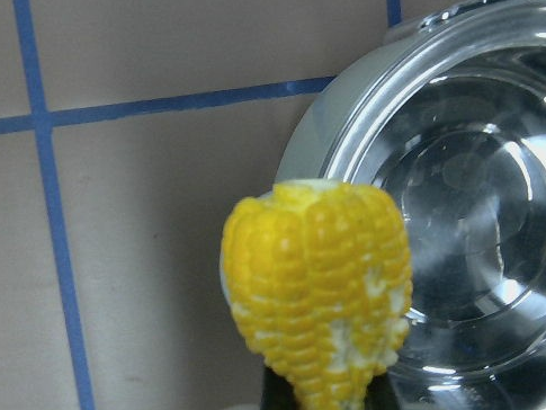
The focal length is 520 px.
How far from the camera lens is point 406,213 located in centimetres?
33.3

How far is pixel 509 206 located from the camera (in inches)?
13.29

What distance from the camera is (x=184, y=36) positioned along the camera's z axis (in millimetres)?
342

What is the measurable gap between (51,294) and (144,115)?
0.134 meters

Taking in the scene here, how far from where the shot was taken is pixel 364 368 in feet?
0.424

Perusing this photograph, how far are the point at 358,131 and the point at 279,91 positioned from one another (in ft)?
0.499

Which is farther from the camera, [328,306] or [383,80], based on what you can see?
[383,80]

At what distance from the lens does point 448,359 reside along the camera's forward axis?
334 millimetres

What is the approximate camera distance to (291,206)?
13.0 cm

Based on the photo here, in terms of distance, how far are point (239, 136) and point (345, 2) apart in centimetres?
11.6

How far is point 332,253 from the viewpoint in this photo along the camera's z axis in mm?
123

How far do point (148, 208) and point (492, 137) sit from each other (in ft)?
0.747

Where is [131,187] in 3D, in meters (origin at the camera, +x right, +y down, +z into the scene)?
(-0.094, -0.012, 0.349)

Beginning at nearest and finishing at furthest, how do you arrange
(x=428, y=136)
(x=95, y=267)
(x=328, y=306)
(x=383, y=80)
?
1. (x=328, y=306)
2. (x=383, y=80)
3. (x=428, y=136)
4. (x=95, y=267)

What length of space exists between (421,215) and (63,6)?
0.866 ft

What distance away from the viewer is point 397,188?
0.330 metres

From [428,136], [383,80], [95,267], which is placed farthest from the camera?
[95,267]

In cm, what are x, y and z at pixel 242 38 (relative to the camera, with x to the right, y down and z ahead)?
(-2.0, -11.1, 34.7)

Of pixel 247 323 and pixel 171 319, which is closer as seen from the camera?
pixel 247 323

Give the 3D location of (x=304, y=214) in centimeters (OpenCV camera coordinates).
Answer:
(0.8, 0.2, 12.6)

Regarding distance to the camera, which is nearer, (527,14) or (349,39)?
(527,14)

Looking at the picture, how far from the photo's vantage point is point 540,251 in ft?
1.105

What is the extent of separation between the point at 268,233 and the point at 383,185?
216mm
